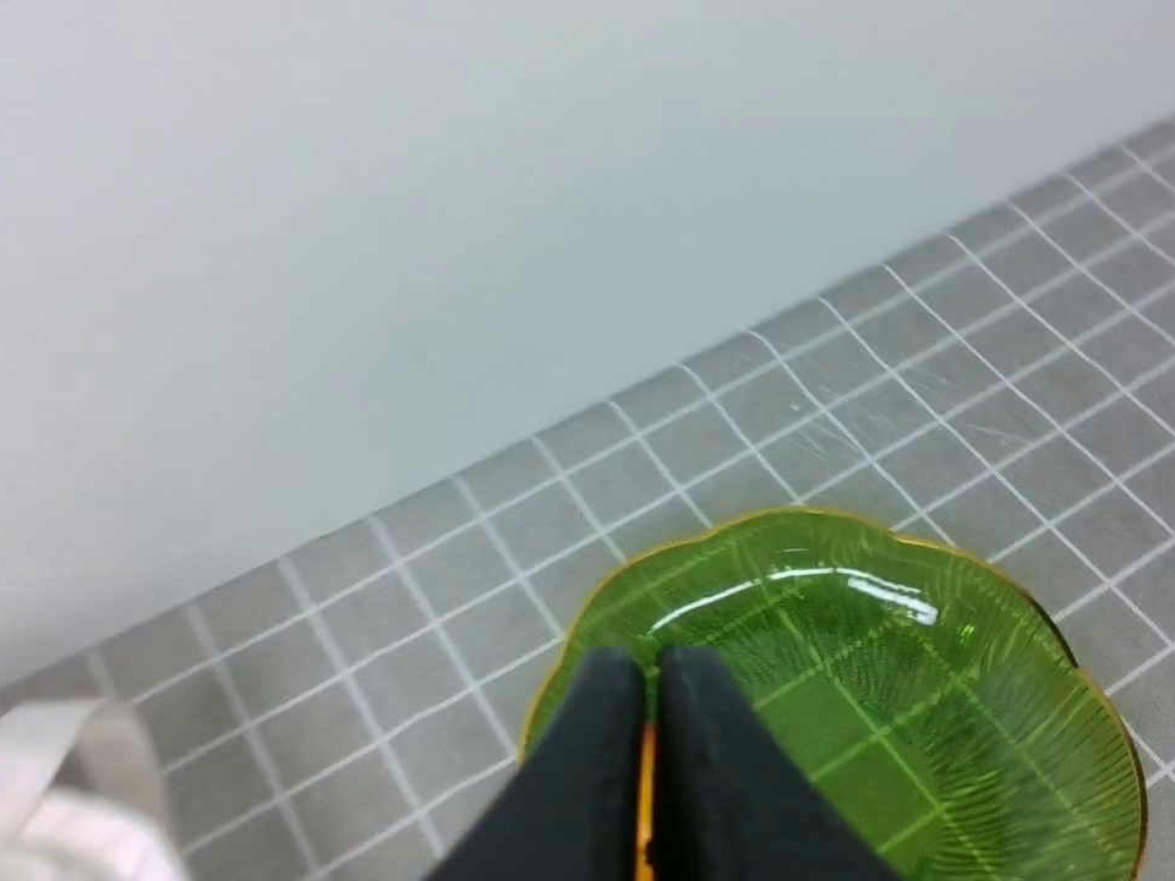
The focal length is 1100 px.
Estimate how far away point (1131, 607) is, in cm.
53.4
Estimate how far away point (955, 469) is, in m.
0.58
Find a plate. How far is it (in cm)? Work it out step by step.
Pixel: (930, 705)
Opposite edges: (591, 596), (1142, 784)
Apparent size = sqrt((1142 - 591)^2 + (784 - 596)^2) = 582 px
True size: about 24.0 cm
Distance from the camera = focal length * true size / apparent size = 1100 * 24.0 / 582 = 45.4 cm
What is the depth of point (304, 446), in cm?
50.6
